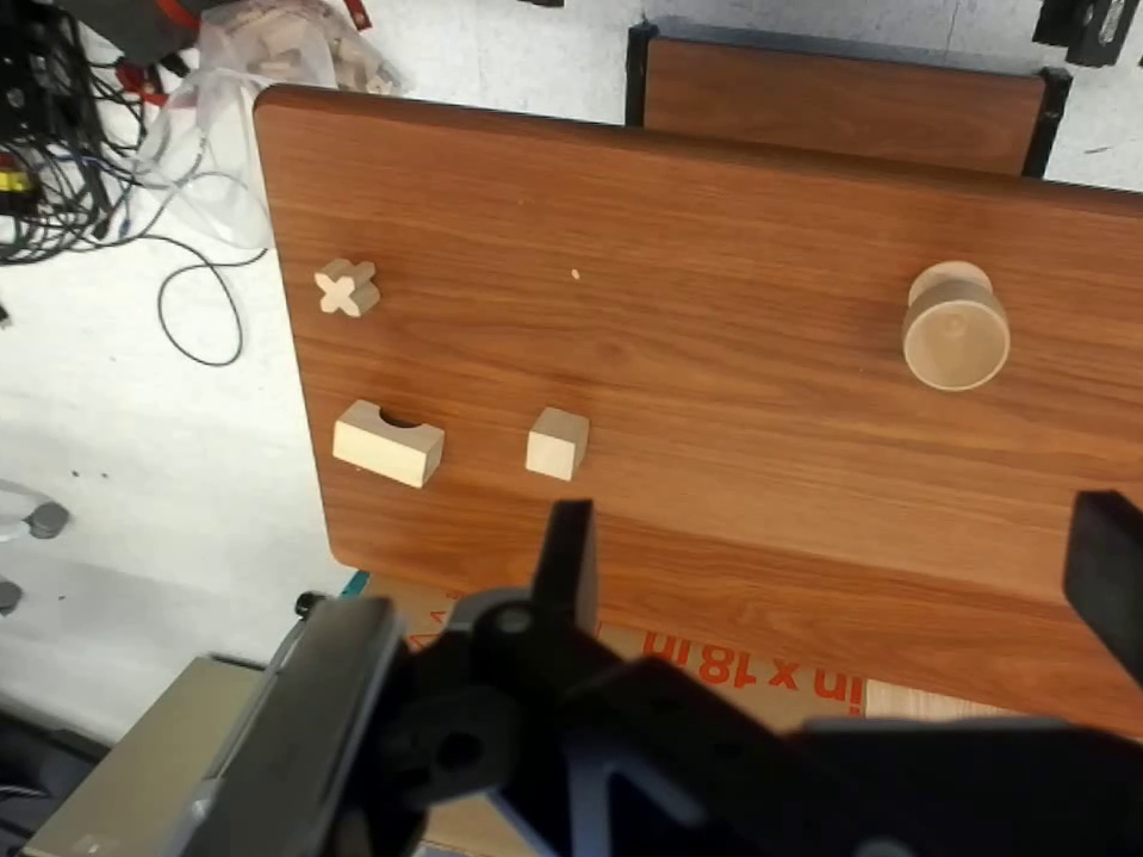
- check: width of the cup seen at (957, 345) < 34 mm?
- No
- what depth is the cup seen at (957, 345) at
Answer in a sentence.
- Relative to the camera, the cup seen at (957, 345) sits at a depth of 40.4 cm.
